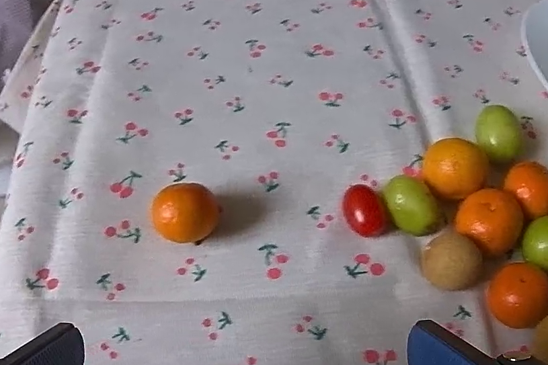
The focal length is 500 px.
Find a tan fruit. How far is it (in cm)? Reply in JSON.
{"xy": [449, 258], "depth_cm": 20.4}
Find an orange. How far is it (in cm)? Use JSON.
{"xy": [490, 216], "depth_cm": 21.1}
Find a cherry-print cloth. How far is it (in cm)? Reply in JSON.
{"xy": [278, 73], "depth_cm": 30.5}
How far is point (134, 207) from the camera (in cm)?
25.4
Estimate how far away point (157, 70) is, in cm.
31.2
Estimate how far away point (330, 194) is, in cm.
25.3
